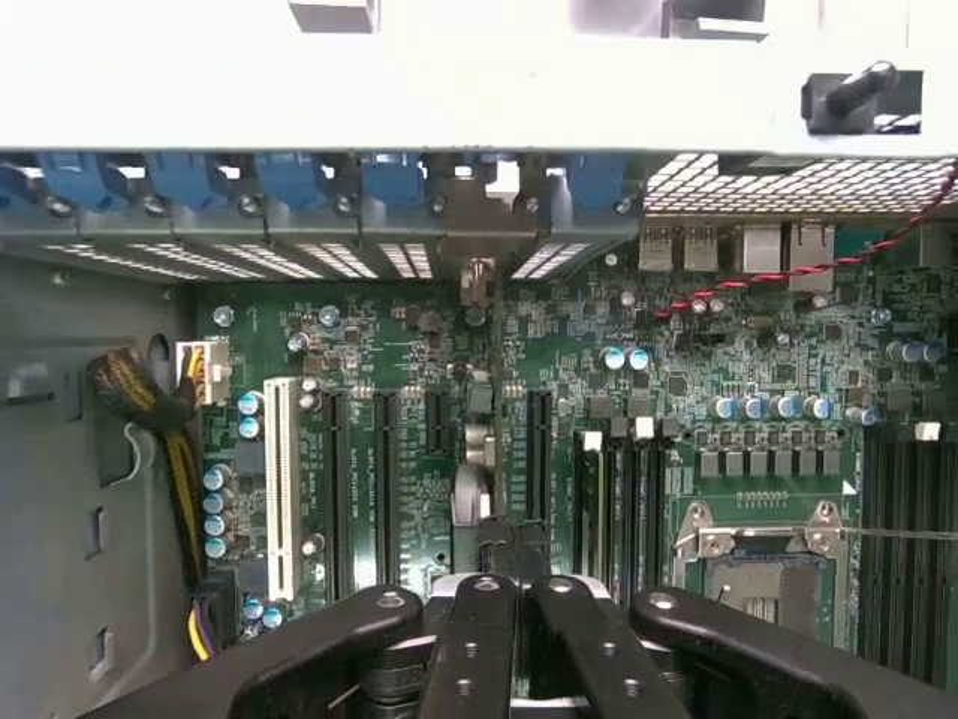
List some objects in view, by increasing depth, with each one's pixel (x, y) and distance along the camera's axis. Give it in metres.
1. blue plastic clip: [90, 181]; 0.114 m
2. blue plastic clip: [192, 180]; 0.114 m
3. blue plastic clip: [297, 180]; 0.116 m
4. blue plastic clip: [397, 180]; 0.116 m
5. blue plastic clip: [595, 180]; 0.117 m
6. black yellow cable bundle: [120, 379]; 0.167 m
7. white PCI slot: [282, 423]; 0.224 m
8. blue capacitor: [249, 403]; 0.228 m
9. blue capacitor: [249, 427]; 0.229 m
10. black RAM slot: [437, 403]; 0.229 m
11. blue capacitor: [217, 477]; 0.229 m
12. black PCIe slot: [386, 403]; 0.230 m
13. blue capacitor: [252, 610]; 0.232 m
14. blue capacitor: [273, 617]; 0.233 m
15. black PCIe slot: [539, 403]; 0.233 m
16. black PCIe slot: [337, 460]; 0.234 m
17. blue capacitor: [638, 357]; 0.236 m
18. green computer motherboard: [719, 450]; 0.244 m
19. black RAM slot: [909, 486]; 0.248 m

